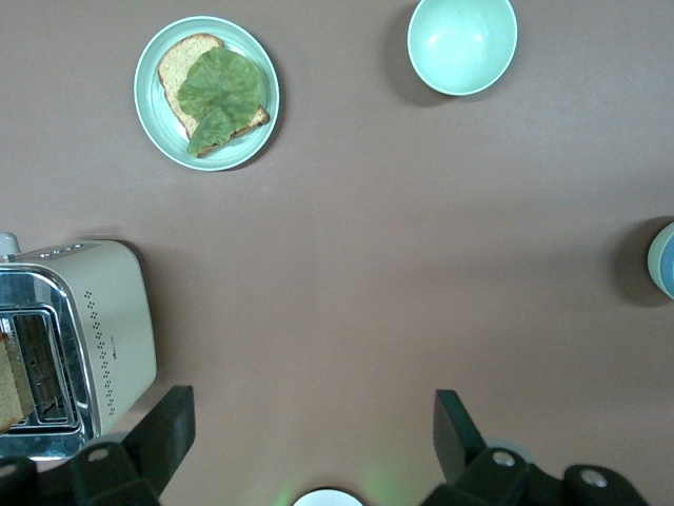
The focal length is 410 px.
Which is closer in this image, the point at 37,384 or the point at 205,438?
the point at 37,384

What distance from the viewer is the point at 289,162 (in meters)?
0.592

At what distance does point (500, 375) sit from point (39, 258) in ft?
2.181

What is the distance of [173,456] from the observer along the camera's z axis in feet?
0.439

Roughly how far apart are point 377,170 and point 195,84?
0.274 metres

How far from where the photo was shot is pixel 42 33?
56.2 cm

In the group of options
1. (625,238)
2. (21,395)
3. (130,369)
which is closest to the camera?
(21,395)

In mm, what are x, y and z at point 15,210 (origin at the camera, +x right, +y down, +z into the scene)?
(-495, -72, 615)

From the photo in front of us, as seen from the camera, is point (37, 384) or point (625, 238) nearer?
point (37, 384)

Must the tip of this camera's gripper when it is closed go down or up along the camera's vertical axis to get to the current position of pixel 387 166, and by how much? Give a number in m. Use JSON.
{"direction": "up", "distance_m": 0.194}

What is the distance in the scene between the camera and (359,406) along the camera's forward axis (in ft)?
2.203

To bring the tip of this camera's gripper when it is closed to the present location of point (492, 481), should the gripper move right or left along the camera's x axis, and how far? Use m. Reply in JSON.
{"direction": "right", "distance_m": 0.047}

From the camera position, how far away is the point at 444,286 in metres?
0.625

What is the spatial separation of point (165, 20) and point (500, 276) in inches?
23.73

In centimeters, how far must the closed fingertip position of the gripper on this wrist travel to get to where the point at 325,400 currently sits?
53.5

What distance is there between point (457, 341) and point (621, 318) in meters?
0.255

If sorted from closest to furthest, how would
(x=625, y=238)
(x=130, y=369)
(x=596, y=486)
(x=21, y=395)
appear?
(x=596, y=486) < (x=21, y=395) < (x=130, y=369) < (x=625, y=238)

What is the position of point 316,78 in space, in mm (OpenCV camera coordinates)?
(-33, -249, 567)

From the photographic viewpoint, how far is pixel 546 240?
60.6 centimetres

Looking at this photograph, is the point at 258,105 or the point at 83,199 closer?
the point at 258,105

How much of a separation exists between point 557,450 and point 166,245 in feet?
2.360

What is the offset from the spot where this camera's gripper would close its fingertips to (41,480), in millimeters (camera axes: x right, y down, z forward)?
(-66, -5, -60)

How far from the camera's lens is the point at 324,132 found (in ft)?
1.909

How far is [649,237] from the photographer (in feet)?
1.969

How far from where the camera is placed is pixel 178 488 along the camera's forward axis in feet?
2.347

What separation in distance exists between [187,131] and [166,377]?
0.396 m

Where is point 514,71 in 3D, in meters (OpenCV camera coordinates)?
(0.240, -0.257, 0.558)
